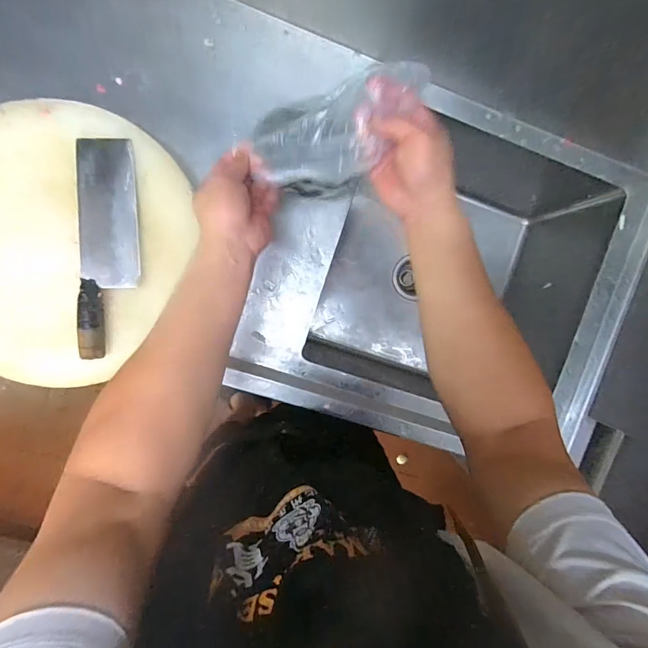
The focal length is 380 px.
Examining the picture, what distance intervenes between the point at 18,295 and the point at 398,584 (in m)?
0.588

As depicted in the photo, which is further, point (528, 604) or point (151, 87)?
point (151, 87)

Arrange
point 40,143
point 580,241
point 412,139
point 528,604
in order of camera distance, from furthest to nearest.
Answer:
point 580,241 > point 40,143 > point 412,139 > point 528,604

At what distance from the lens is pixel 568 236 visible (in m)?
0.729

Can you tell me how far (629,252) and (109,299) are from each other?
811 millimetres

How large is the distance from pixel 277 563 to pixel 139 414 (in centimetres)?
16.5

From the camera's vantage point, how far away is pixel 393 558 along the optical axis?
1.005 feet

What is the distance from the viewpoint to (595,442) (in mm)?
652

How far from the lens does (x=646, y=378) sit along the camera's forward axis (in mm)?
746

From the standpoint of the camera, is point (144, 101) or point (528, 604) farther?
point (144, 101)

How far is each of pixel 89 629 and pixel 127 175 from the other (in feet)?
1.687

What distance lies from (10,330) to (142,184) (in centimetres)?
27.0

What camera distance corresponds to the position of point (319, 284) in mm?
624

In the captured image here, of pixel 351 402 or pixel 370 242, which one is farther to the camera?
pixel 370 242

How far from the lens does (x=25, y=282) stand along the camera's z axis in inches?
21.14

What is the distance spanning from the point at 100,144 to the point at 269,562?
558 millimetres

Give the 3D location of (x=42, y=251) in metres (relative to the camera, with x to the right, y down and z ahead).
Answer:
(-0.387, -0.099, 0.536)

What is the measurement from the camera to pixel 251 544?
31.0 centimetres

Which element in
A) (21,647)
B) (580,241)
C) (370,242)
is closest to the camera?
(21,647)

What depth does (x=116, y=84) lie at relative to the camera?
0.566 metres

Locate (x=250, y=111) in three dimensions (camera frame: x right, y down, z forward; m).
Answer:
(-0.112, -0.324, 0.587)

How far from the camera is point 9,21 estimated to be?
53.9 centimetres

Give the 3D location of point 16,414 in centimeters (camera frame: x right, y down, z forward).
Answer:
(-105.0, 30.9, 132.7)
